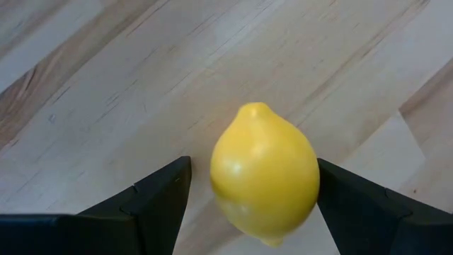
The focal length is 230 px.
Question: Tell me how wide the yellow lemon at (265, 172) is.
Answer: It's about 4.3 centimetres across.

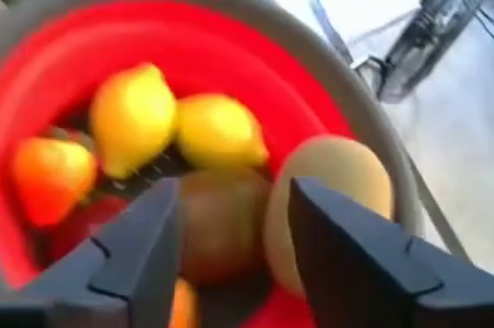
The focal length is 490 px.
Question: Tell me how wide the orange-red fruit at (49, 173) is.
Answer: It's about 3.4 centimetres across.

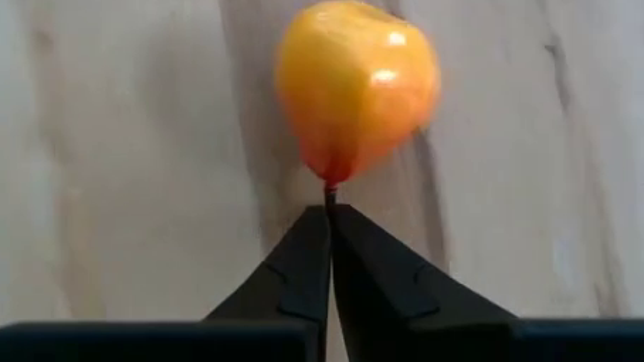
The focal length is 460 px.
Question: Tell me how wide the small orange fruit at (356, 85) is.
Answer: It's about 3.3 centimetres across.

